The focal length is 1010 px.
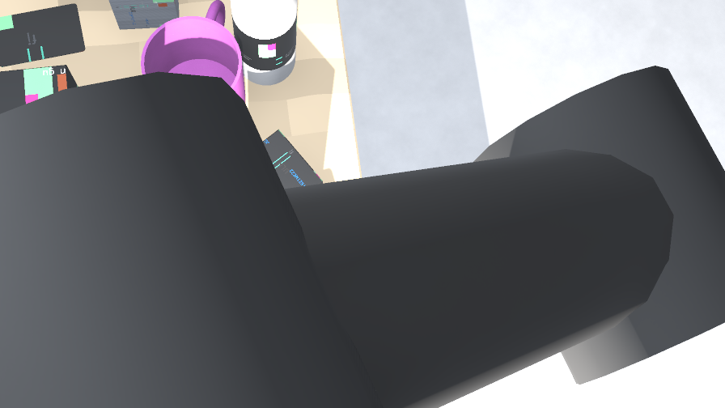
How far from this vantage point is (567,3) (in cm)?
195.0

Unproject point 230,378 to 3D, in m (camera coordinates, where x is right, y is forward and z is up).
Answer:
(-0.029, 0.218, -0.038)

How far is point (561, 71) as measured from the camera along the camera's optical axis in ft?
6.277

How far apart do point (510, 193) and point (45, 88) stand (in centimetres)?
58.8

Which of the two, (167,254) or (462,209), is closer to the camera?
(167,254)

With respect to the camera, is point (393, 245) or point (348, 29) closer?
point (393, 245)

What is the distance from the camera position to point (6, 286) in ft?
0.712

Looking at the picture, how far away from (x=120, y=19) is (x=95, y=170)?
2.703ft

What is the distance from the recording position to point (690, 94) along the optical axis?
1.922 metres

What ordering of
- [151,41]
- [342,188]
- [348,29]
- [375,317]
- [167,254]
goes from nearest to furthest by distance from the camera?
[167,254] < [375,317] < [342,188] < [151,41] < [348,29]

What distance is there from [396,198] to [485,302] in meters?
0.044

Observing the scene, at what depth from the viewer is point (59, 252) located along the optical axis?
21.8cm

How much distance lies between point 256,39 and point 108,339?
0.726 meters

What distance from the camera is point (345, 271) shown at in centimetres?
27.4

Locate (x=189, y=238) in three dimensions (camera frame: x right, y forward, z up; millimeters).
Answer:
(-39, 227, -8)

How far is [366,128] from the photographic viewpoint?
185.5 centimetres

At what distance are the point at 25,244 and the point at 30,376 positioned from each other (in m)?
0.028

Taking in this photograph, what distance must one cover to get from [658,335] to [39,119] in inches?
11.48

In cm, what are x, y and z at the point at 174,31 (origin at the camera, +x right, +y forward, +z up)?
(-17.8, 94.9, 16.2)

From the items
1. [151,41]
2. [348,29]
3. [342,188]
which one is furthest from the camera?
[348,29]

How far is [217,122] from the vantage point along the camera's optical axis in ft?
0.821

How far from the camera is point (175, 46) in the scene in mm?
979
